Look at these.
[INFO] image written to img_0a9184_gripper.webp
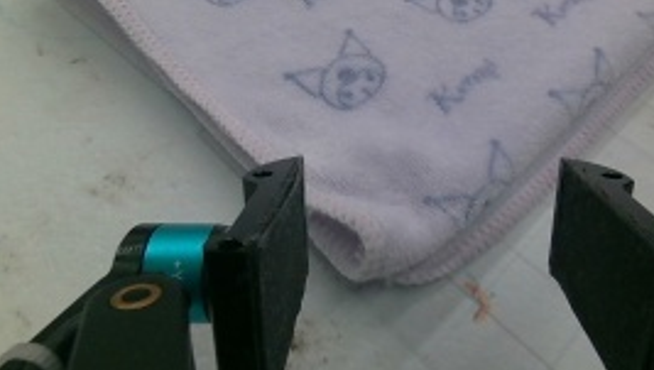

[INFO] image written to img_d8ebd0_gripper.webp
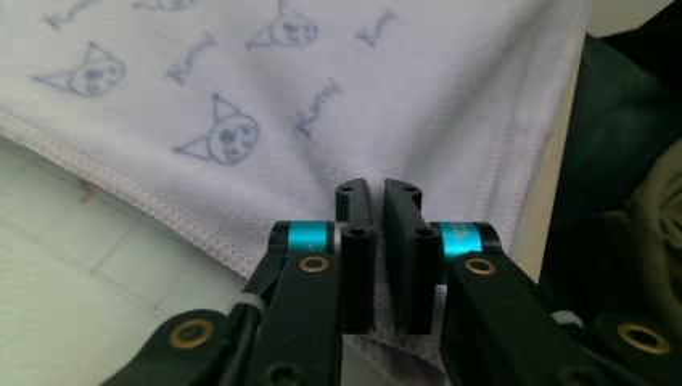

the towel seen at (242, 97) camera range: 13.0 cm
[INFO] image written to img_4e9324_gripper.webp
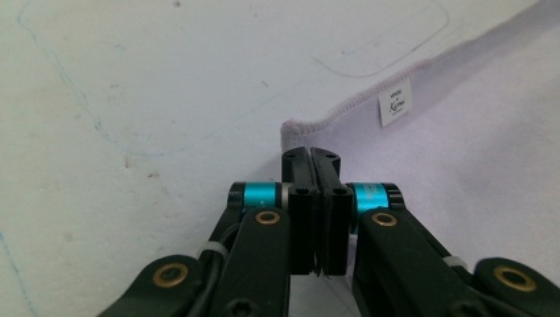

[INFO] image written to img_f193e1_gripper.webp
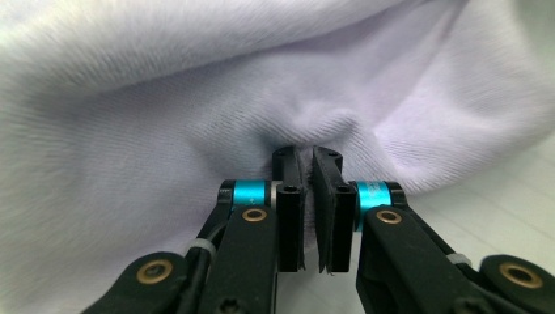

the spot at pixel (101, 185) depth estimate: 9.9 cm
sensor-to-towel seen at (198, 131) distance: 11.4 cm
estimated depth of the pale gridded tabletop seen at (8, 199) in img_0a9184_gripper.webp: 15.7 cm
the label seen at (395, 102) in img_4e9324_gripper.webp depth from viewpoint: 17.6 cm
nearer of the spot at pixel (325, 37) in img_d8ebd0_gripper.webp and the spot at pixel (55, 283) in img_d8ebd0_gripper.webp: the spot at pixel (55, 283) in img_d8ebd0_gripper.webp
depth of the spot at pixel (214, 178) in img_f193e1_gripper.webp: 12.3 cm
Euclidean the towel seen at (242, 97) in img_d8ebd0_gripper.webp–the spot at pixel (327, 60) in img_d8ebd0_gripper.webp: 4.3 cm
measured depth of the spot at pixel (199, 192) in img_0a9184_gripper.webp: 15.7 cm
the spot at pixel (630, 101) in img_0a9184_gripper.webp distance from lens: 17.2 cm
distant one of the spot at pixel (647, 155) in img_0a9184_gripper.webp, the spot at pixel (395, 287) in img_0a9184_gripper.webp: the spot at pixel (647, 155) in img_0a9184_gripper.webp
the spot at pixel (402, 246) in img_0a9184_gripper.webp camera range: 13.0 cm
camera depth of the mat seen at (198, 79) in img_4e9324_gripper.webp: 17.1 cm
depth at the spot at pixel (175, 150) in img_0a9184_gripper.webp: 16.6 cm
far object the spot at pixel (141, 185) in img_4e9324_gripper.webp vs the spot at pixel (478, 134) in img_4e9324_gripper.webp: the spot at pixel (478, 134) in img_4e9324_gripper.webp
